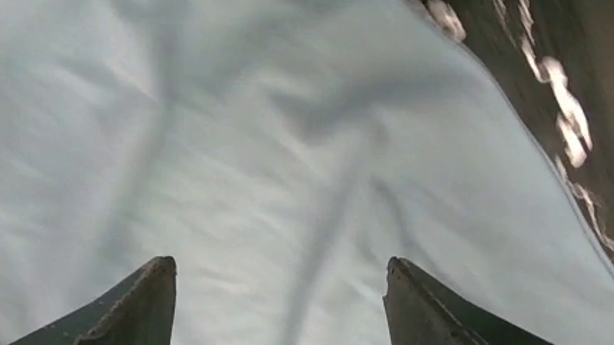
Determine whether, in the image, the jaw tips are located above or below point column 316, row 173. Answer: In the image, the jaw tips are below point column 316, row 173.
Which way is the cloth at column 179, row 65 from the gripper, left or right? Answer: Looks like left.
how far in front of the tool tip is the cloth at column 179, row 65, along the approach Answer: 7.3 in in the pointing direction.
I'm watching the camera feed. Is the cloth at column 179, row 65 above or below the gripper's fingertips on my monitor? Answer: In the 2D image, the cloth at column 179, row 65 is above the gripper's fingertips.
